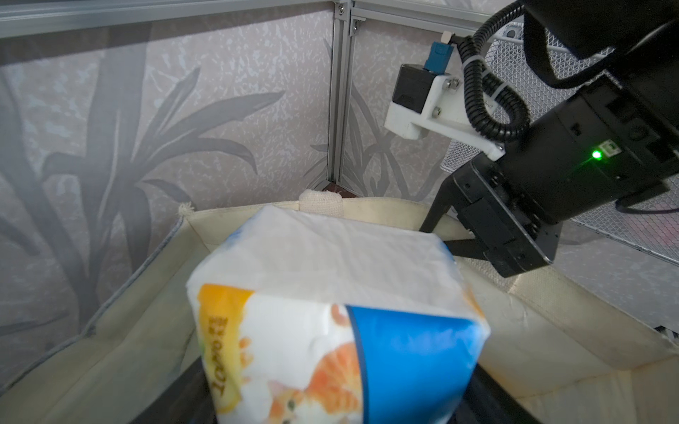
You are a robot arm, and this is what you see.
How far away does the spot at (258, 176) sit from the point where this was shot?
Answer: Close to 0.461 meters.
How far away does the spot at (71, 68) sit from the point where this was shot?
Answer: Close to 0.207 meters.
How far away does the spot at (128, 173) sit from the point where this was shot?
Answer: Close to 0.277 meters.
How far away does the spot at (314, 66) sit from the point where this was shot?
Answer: Close to 0.461 meters.
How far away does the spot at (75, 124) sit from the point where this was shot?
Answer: Close to 0.224 meters.
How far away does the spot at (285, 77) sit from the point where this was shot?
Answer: Close to 0.414 meters.
